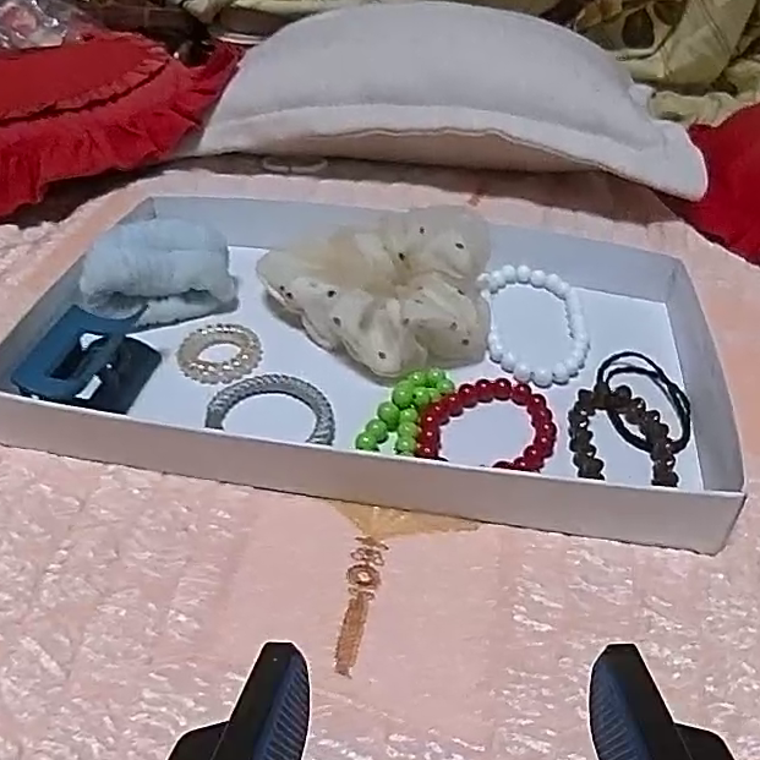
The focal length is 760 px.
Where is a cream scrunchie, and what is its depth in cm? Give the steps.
Location: (394, 298)
Opposite edges: (288, 319), (480, 278)
Apparent span = sqrt((480 - 288)^2 + (319 - 278)^2) = 196 px
Actual span ≈ 10.2 cm
Distance = focal length * actual span / apparent span = 760 * 10.2 / 196 = 39.6 cm
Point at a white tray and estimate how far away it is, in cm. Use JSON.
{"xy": [333, 477], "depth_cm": 30.1}
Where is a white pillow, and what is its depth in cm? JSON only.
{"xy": [455, 96], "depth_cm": 49.9}
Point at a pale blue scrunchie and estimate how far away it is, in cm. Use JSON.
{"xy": [158, 263], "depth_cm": 36.7}
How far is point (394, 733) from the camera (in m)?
0.23
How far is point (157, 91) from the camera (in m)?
0.51
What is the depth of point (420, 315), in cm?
35.2
